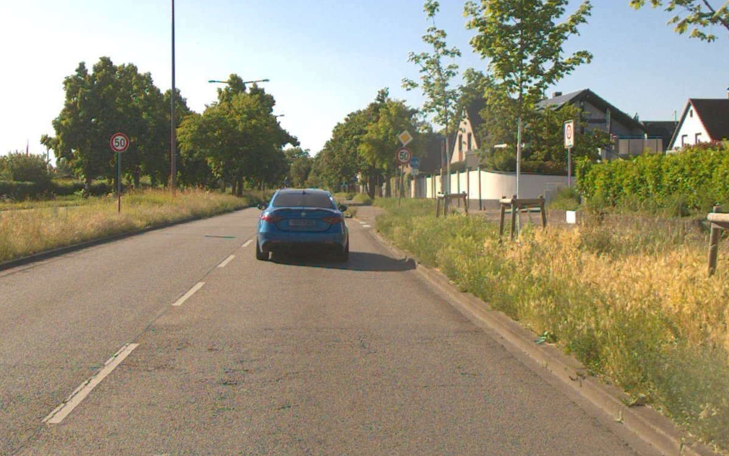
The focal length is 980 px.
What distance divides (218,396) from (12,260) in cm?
1174

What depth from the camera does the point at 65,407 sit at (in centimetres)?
663

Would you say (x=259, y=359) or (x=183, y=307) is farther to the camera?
(x=183, y=307)

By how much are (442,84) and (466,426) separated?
1987 cm

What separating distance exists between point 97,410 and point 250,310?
526 centimetres

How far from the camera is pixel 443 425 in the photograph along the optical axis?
256 inches

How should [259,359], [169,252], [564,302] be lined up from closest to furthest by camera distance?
[259,359]
[564,302]
[169,252]

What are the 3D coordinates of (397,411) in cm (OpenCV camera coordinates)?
(22, 121, 689)

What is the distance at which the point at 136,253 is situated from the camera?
21363 mm

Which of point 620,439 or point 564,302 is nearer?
point 620,439

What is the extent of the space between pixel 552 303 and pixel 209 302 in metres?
4.87

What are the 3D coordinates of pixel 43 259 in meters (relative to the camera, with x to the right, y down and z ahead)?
(-6.47, 0.60, 19.42)

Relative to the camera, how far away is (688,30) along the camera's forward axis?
9.30m

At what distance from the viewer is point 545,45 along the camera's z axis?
16.6m

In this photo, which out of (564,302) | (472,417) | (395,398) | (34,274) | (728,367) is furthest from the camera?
(34,274)

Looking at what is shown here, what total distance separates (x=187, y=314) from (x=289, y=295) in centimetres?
256

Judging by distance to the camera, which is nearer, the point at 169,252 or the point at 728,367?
the point at 728,367

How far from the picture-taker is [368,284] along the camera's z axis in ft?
51.0

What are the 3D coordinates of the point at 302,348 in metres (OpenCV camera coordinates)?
(-0.59, 1.08, 9.30)

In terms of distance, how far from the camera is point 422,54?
83.6 feet

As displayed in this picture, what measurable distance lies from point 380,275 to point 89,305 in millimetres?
6352

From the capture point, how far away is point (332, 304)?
41.7ft

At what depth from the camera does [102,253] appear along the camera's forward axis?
69.6 feet
